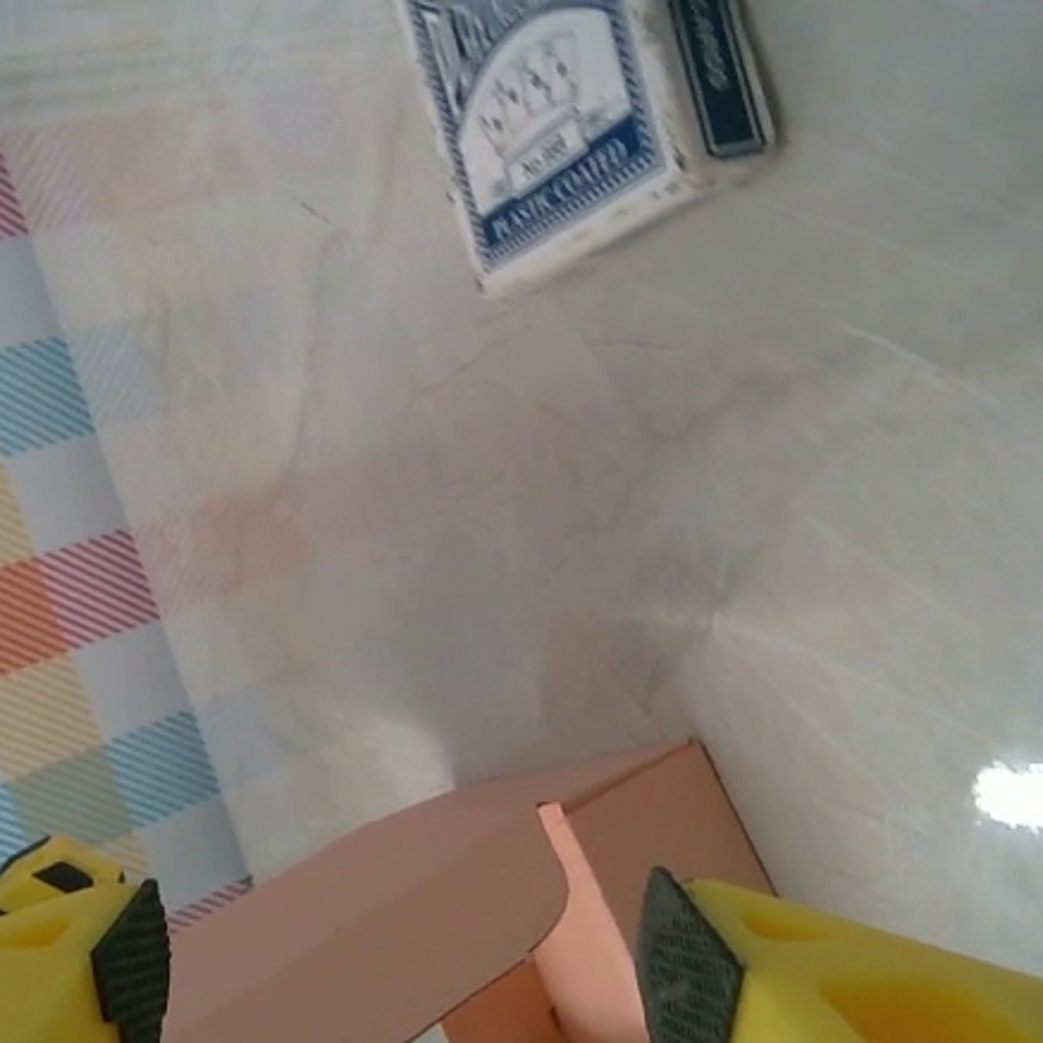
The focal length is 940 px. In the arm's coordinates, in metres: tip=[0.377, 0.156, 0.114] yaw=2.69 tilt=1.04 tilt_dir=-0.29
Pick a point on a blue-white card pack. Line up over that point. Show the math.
Blue-white card pack: pixel (588, 120)
Spot straight below the gripper: (1016, 602)
Gap right in the image ≈ -0.078 m
Gap up in the image ≈ 0.058 m
Image right, in the arm's axes = (cos(yaw), sin(yaw)) = (cos(2.69), sin(2.69)) = (-0.900, 0.436)
Image up, in the arm's axes = (-sin(yaw), cos(yaw)) = (-0.436, -0.900)
Move = gap right × image right + gap up × image up = -0.078 × (-0.900, 0.436) + 0.058 × (-0.436, -0.900) = (0.045, -0.086) m
Target = tip + move = (0.377, 0.156) + (0.045, -0.086) = (0.422, 0.070) m
Distance to move = √(0.045² + (-0.086)²) = 0.097 m
Lined up to begin with (within 0.02 m)? 0.097 ≥ 0.02, so no
